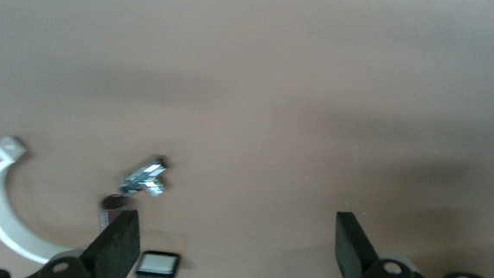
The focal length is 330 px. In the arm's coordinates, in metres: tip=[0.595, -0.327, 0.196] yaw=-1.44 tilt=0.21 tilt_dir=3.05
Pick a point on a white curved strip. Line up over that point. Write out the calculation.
White curved strip: at (2, 208)
Going straight down, the gripper lands at: (257, 105)
Error right in the image ≈ -0.325 m
Error up in the image ≈ -0.135 m
Image right, in the arm's axes = (cos(yaw), sin(yaw)) = (cos(-1.44), sin(-1.44)) = (0.130, -0.991)
Image up, in the arm's axes = (-sin(yaw), cos(yaw)) = (0.991, 0.130)
Move = error right * image right + error up * image up = -0.325 * (0.130, -0.991) + (-0.135) * (0.991, 0.130) = (-0.176, 0.305) m
New position = tip + move = (0.595, -0.327) + (-0.176, 0.305) = (0.419, -0.022) m
Length of the move = sqrt((-0.176)^2 + 0.305^2) = 0.352 m
Lined up already (within 0.02 m)? 0.352 >= 0.02, so no
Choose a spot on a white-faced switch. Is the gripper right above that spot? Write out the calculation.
White-faced switch: at (158, 267)
Going straight down, the gripper lands at: (257, 105)
Error right in the image ≈ -0.127 m
Error up in the image ≈ -0.206 m
Image right, in the arm's axes = (cos(yaw), sin(yaw)) = (cos(-1.44), sin(-1.44)) = (0.130, -0.991)
Image up, in the arm's axes = (-sin(yaw), cos(yaw)) = (0.991, 0.130)
Move = error right * image right + error up * image up = -0.127 * (0.130, -0.991) + (-0.206) * (0.991, 0.130) = (-0.221, 0.099) m
New position = tip + move = (0.595, -0.327) + (-0.221, 0.099) = (0.374, -0.228) m
Length of the move = sqrt((-0.221)^2 + 0.099^2) = 0.242 m
Lined up (within 0.02 m)? 0.242 >= 0.02, so no
